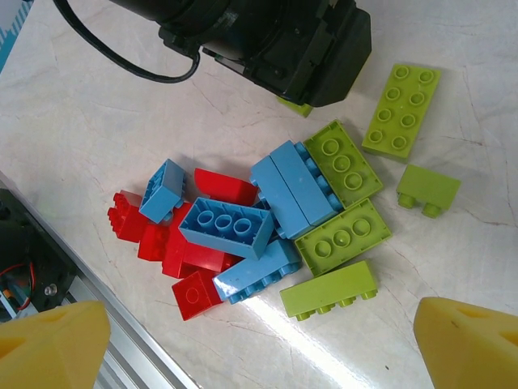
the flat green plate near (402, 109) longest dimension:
2.6 in
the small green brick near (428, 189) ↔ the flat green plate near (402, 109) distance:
2.4 in
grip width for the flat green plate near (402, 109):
1.3 in
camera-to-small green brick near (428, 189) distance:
7.7 in
